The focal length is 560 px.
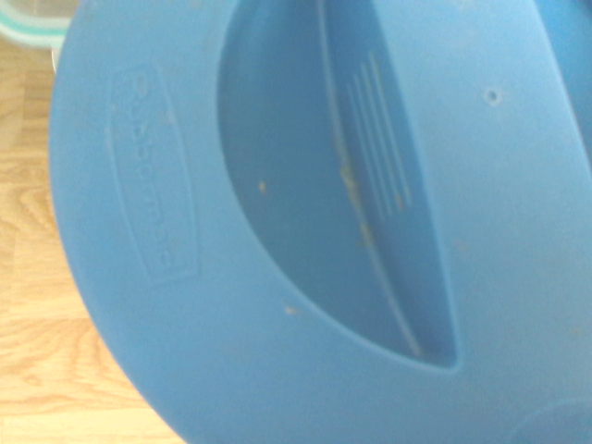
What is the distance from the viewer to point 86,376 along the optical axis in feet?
1.022

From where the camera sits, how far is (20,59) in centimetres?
34.6

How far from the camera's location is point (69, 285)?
32.1cm

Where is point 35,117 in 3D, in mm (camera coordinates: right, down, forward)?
(-157, -59, 339)

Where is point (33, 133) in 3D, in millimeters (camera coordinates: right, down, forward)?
(-157, -50, 337)

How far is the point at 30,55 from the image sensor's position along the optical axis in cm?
34.7

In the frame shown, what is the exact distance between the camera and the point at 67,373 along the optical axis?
310mm

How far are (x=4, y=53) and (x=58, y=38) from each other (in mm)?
83

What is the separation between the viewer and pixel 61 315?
1.038ft

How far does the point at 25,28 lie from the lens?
284mm

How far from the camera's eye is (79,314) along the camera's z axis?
31.8 centimetres

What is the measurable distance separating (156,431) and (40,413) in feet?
0.205

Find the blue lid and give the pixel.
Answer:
(278, 232)

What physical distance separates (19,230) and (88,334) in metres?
0.072
